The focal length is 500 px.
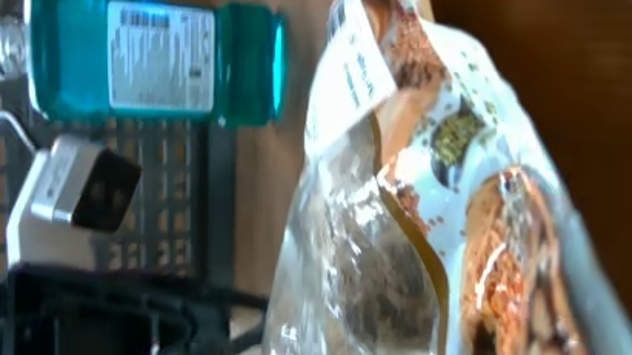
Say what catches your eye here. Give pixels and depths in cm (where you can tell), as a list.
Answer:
- bag (405, 254): 10.0 cm
- white label (362, 66)

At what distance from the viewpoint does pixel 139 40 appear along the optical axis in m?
0.277

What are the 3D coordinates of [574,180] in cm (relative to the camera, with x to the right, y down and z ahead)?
(4.3, 0.1, 7.8)

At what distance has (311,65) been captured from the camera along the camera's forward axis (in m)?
0.236

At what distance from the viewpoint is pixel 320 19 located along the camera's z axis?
22.1cm

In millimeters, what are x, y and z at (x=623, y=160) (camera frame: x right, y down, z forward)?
(45, -2, 69)

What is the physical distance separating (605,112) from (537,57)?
0.063 ft

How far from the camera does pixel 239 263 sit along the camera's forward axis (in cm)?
51.1

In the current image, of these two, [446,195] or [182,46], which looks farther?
[182,46]

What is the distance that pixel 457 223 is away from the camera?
8.9cm

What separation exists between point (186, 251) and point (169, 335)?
1.176 feet

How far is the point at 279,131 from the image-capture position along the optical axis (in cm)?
31.1

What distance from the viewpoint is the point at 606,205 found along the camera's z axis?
2.83 inches

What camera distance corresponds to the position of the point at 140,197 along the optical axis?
52.1cm

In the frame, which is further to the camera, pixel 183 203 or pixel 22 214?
pixel 183 203

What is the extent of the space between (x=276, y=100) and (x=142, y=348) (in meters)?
0.156

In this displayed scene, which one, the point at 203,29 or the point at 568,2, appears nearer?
the point at 568,2

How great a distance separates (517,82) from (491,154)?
2.0 cm
